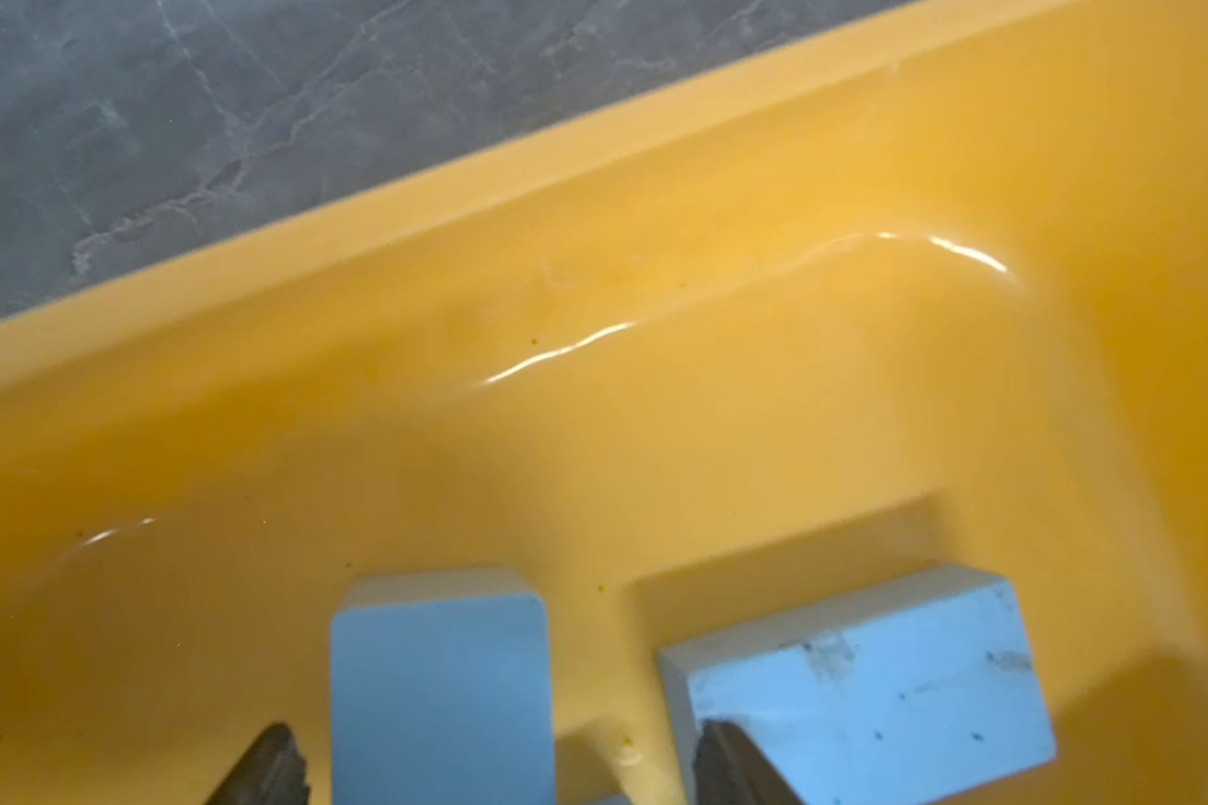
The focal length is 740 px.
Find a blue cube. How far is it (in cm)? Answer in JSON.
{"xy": [437, 719], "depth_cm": 9.8}
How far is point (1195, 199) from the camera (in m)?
0.11
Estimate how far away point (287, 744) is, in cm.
8.8
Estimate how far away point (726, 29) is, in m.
0.15
